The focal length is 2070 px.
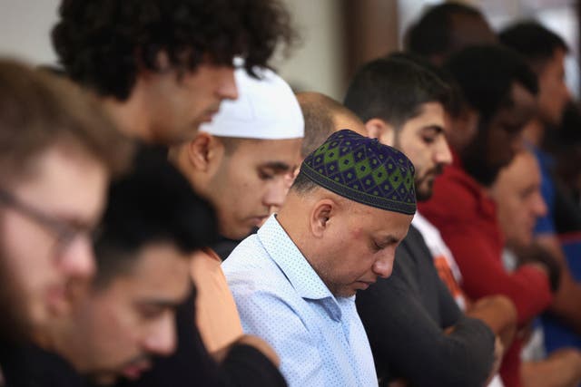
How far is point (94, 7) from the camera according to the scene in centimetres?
449

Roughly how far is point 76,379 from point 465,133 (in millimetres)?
5254

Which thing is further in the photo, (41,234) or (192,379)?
(192,379)

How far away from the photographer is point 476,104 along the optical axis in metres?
8.64

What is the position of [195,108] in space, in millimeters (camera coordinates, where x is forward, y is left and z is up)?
(4453, 204, 183)

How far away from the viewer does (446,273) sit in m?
7.11

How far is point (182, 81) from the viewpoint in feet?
14.5

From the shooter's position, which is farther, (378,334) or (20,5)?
(20,5)

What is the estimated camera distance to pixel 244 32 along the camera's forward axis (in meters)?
4.83

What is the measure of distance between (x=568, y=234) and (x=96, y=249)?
26.0 feet

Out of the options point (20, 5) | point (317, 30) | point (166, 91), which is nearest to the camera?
point (166, 91)

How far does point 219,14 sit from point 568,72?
16.8 m

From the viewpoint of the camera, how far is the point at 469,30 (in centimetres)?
1024

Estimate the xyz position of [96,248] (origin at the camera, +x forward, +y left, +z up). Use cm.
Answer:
(308, 29, -8)

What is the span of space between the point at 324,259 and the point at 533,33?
7032 mm

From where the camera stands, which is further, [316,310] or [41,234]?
[316,310]

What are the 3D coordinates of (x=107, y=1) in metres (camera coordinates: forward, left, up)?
(4.49, 0.40, 0.42)

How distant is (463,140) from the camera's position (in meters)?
8.36

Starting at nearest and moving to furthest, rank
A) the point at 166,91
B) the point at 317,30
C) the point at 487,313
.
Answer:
the point at 166,91
the point at 487,313
the point at 317,30

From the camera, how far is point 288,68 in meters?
16.2

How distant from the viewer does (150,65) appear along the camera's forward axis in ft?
14.4

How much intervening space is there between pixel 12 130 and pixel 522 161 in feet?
22.3

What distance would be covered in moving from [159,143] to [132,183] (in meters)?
1.19
